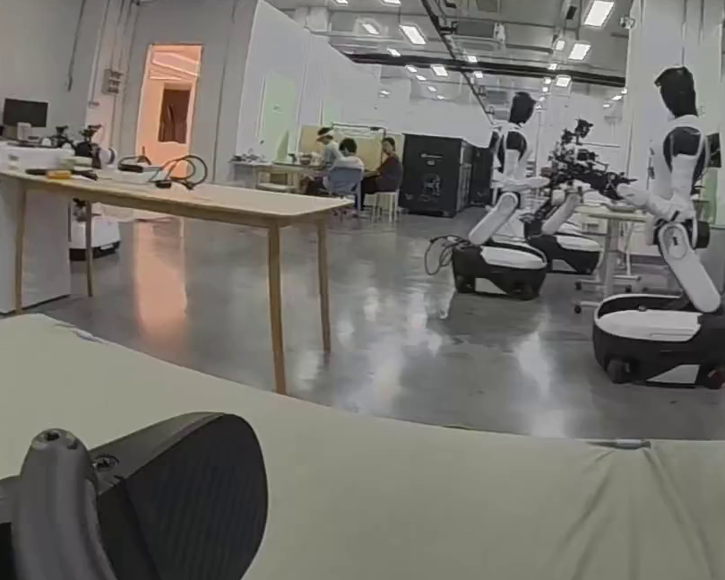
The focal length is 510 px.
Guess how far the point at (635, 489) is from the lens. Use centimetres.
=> 72.0
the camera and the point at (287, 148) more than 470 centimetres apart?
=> yes
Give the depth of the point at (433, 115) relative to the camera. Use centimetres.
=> 814.0
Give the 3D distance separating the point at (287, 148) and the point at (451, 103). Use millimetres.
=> 2859
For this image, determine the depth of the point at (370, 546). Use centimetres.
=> 65.4
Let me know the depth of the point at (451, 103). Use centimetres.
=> 810.0
